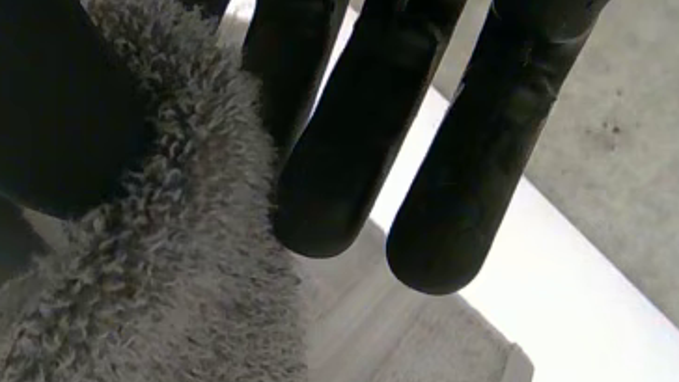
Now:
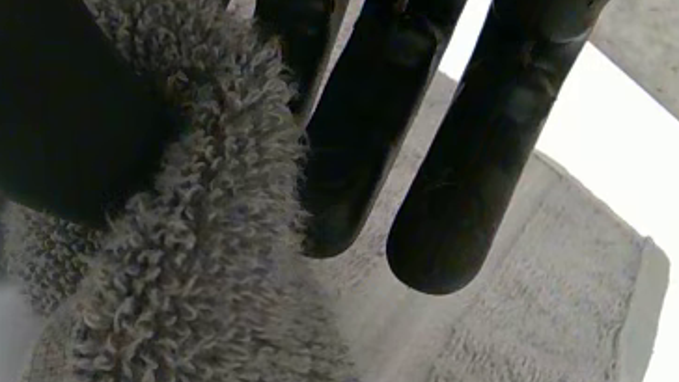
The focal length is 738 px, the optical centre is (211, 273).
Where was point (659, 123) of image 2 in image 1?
[546, 224]
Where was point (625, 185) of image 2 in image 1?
[505, 289]
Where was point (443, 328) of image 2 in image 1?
out of view
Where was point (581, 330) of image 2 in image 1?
out of view
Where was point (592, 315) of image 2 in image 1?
out of view
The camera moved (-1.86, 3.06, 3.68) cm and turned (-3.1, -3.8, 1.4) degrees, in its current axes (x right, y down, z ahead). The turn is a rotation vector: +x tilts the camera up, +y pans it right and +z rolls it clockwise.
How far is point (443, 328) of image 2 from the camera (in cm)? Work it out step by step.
In image 1: out of view, so can't triangulate
Estimated depth ≈ 23.8 cm
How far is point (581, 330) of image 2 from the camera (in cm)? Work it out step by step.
In image 1: out of view, so can't triangulate
Estimated depth ≈ 27.6 cm
